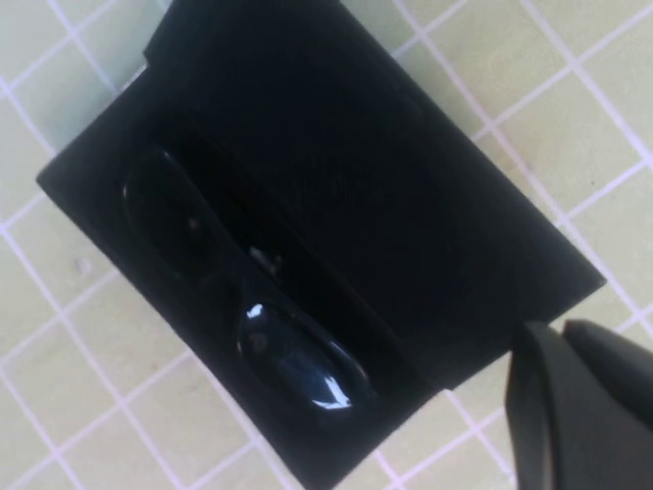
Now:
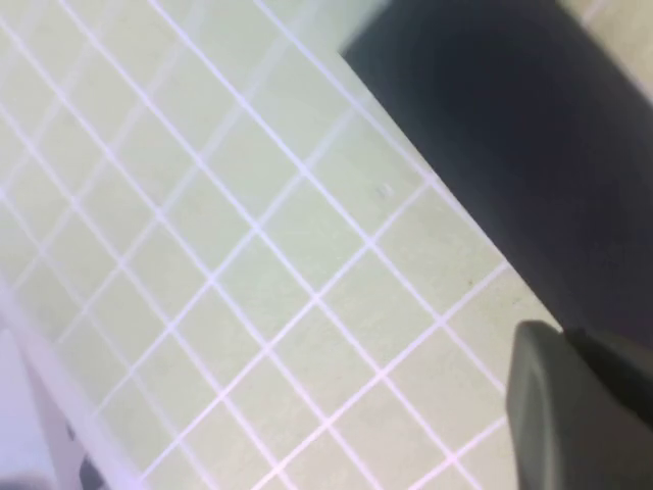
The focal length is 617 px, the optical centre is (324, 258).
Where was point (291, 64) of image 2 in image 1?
[6, 114]
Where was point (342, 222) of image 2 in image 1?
[35, 289]
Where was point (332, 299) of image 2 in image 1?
[13, 368]
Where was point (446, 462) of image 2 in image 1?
out of view
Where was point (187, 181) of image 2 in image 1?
out of view
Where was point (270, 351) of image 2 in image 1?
out of view
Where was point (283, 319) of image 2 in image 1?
out of view
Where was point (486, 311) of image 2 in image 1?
[165, 397]
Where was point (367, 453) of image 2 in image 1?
out of view
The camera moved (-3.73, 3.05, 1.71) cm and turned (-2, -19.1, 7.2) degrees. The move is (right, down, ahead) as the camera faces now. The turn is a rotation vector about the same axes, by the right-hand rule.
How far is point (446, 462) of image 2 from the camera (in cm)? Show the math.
Match in image 1: out of view, so can't triangulate
Depth ~ 27.5 cm
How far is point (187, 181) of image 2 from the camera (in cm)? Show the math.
Match in image 1: out of view, so can't triangulate
Depth ~ 34.7 cm
